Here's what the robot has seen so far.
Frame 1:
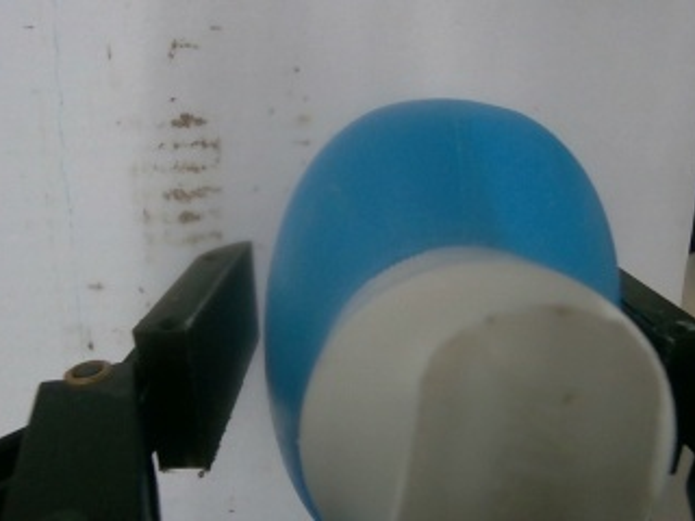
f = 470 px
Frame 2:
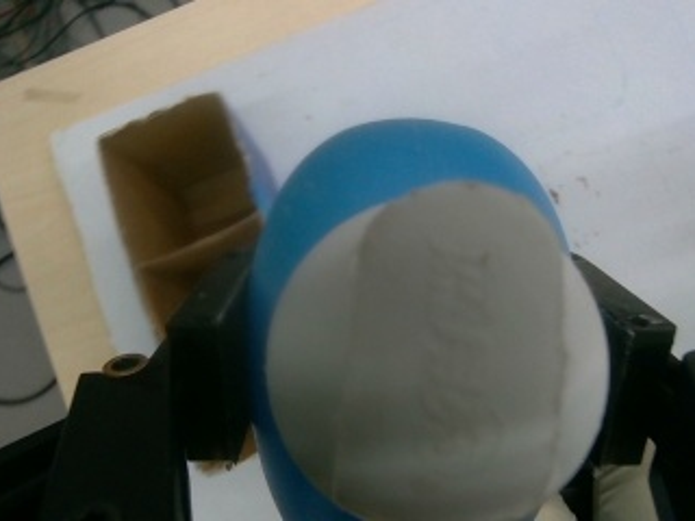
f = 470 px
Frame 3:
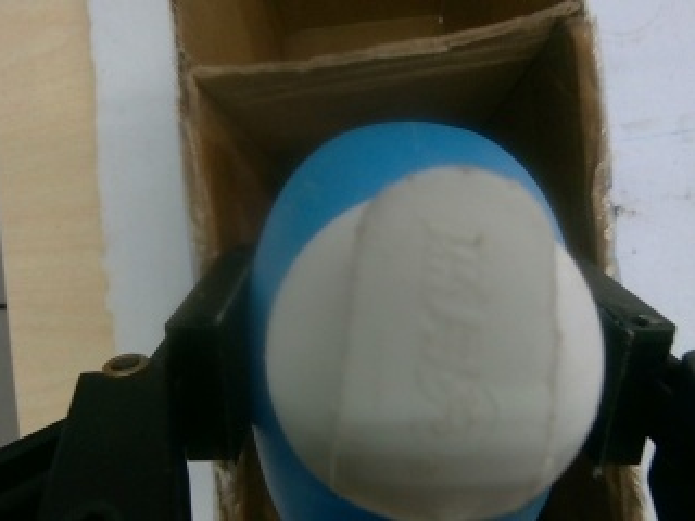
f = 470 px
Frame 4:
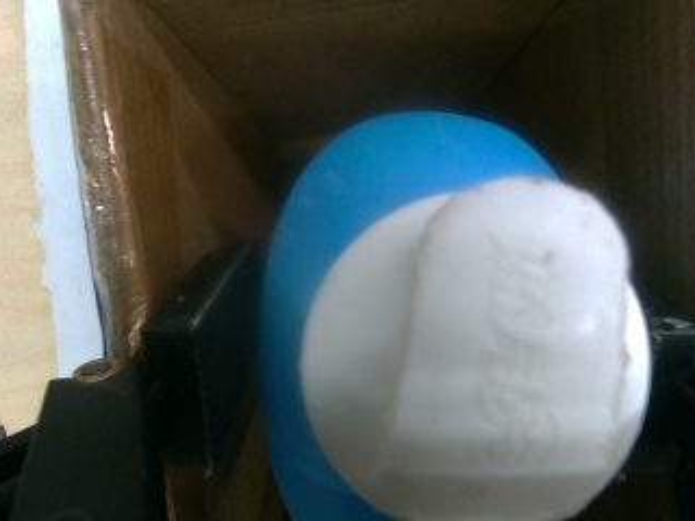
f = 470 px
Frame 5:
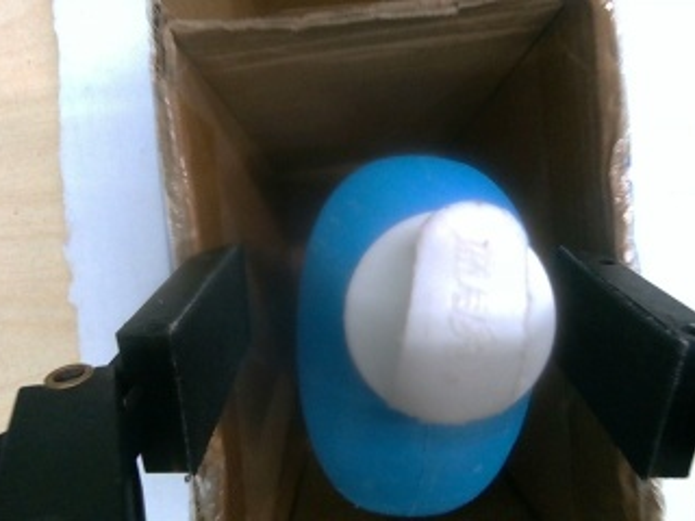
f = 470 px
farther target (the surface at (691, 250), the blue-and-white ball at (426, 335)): surface at (691, 250)
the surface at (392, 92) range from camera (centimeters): 14
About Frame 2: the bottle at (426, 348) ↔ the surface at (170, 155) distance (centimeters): 39
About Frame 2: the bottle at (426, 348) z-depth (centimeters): 6
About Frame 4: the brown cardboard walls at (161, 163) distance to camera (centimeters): 9
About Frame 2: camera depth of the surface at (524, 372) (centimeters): 6
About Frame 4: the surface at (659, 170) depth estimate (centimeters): 8
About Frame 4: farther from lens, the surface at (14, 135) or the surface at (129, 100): surface at (14, 135)
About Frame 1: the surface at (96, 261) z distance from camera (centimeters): 23
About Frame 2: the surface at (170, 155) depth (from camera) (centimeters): 41
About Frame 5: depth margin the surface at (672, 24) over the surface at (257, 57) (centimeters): 15
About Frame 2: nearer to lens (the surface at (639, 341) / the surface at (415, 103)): surface at (639, 341)
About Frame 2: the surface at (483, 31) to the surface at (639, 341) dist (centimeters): 50
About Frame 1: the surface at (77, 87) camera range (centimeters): 22
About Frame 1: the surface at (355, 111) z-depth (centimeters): 22
